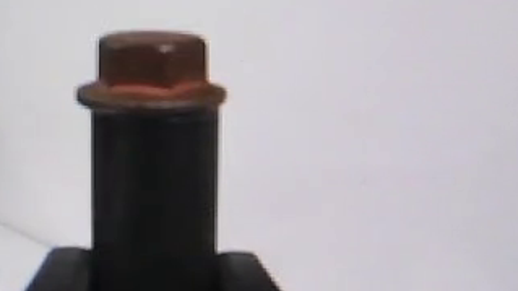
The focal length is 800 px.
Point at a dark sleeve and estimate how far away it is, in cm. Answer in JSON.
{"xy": [155, 210], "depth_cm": 10.4}
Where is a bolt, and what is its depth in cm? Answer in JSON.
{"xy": [151, 69], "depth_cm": 10.5}
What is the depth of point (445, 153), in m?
0.627
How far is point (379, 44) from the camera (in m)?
0.630
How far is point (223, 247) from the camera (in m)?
0.712
